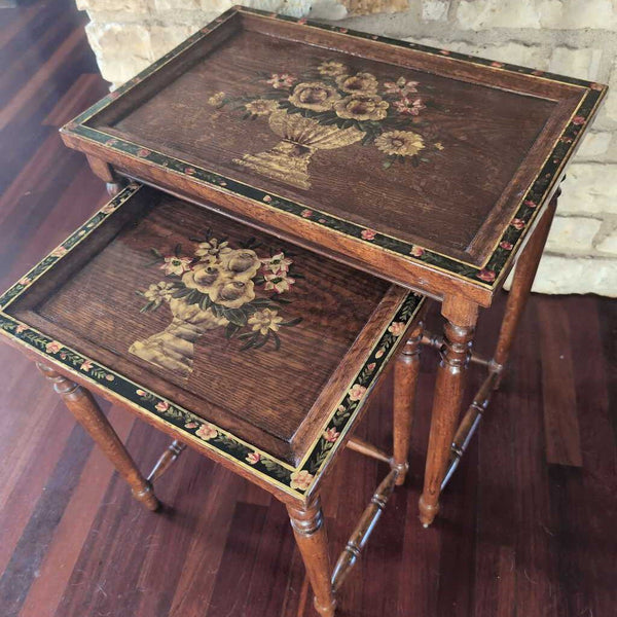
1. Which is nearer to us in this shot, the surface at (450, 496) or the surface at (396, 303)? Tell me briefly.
The surface at (396, 303), it seems.
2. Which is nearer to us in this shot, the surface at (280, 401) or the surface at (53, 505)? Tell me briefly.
The surface at (280, 401), it seems.
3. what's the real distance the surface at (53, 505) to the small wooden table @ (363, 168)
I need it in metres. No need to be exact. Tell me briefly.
Best guess: 0.7 meters.
